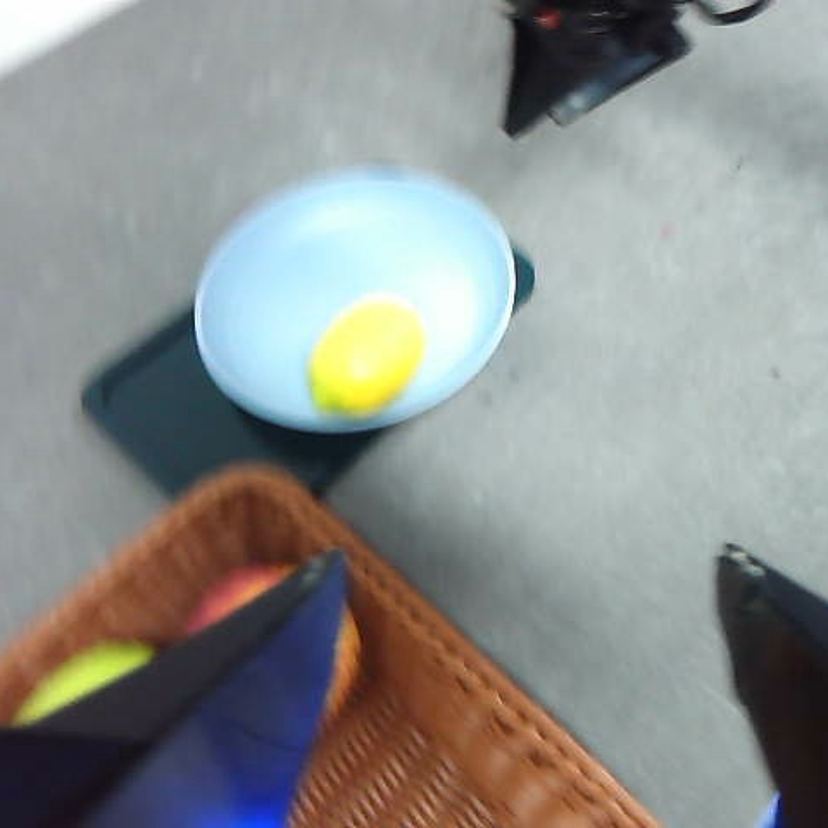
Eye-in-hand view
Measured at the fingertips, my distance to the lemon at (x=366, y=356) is 34.3 centimetres.
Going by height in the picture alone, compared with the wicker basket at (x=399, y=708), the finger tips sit higher.
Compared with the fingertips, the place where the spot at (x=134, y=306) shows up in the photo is higher.
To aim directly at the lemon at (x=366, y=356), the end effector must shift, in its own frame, down.
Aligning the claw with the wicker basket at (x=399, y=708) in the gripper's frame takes 6.6 centimetres left and 20.0 centimetres down.
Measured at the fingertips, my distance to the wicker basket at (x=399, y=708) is 28.9 centimetres.
